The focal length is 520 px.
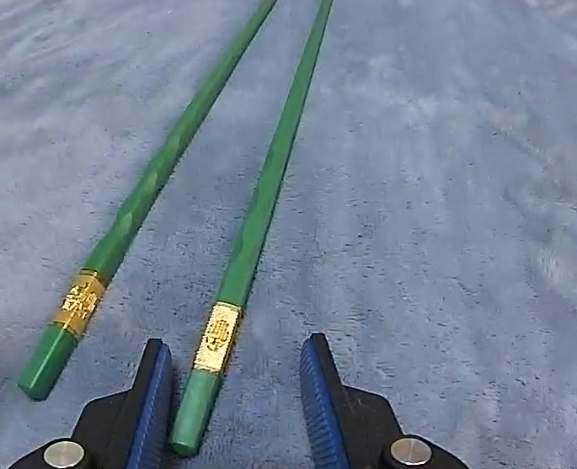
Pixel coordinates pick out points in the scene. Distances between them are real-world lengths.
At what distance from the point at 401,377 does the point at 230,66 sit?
0.15 meters

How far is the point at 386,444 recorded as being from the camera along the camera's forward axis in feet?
0.27

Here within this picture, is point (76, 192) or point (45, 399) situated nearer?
point (45, 399)

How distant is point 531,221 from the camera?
14.9cm

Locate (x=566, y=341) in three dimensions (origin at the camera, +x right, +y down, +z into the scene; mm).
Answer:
(75, 28, 123)

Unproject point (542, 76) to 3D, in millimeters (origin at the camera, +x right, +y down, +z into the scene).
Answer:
(110, -66, 198)

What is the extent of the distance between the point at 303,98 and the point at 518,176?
83 mm

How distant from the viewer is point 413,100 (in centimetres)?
19.0

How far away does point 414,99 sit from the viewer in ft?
0.62

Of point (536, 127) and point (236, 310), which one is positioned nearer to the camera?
point (236, 310)

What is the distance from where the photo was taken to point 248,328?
133 millimetres

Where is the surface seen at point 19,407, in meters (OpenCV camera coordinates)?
(-0.070, 0.046, 0.120)

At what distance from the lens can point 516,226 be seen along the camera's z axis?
5.85 inches

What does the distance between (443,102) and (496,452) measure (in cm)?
12.9

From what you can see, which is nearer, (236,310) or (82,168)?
(236,310)

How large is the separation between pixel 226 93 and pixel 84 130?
5.8 cm

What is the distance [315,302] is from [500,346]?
1.99 inches

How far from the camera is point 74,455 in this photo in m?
0.07

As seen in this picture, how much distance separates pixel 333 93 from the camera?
195 millimetres

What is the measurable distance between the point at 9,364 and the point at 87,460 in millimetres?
71

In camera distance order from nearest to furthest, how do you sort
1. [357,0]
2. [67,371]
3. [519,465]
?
[519,465], [67,371], [357,0]

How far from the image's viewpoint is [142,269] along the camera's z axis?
147mm

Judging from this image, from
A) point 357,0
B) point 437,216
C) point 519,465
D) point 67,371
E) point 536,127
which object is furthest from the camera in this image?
point 357,0
